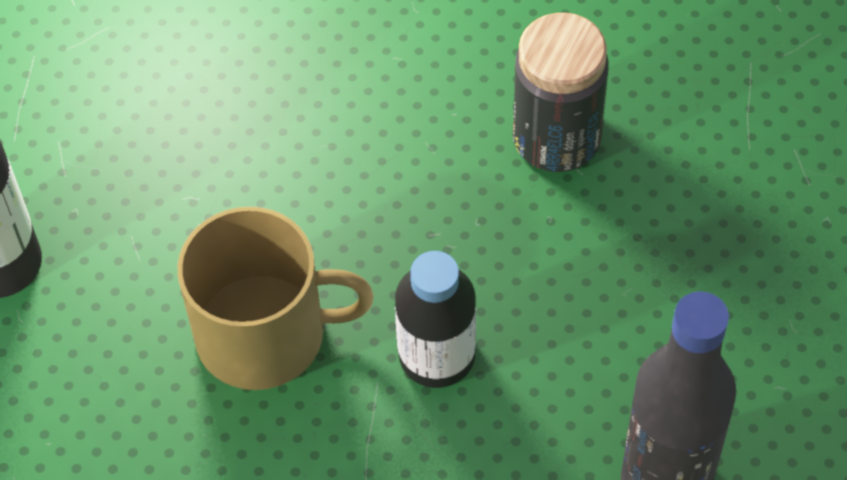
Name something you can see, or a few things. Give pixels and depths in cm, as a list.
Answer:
- jar [559,92]: 135.0 cm

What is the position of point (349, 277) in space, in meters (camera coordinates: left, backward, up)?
(0.048, -1.310, -0.024)

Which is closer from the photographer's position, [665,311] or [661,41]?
[665,311]

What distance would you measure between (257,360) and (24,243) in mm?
185

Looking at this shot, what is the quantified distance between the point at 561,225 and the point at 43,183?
1.222 feet

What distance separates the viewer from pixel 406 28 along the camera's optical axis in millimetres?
1505

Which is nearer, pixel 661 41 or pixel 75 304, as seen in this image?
pixel 75 304

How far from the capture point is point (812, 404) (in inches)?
52.93

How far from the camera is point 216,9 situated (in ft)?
4.978

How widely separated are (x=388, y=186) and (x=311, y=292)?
159 millimetres

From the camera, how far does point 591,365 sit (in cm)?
136.2

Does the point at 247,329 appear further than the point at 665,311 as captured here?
No

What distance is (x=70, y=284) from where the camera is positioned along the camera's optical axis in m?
1.401

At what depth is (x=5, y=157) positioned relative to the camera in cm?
130.2

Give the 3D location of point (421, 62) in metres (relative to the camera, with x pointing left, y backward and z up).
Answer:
(0.002, -1.489, 0.131)

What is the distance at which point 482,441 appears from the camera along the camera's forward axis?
133.6 cm

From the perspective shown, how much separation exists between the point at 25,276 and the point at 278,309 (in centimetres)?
17.7

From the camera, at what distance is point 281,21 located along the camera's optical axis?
1.511 meters
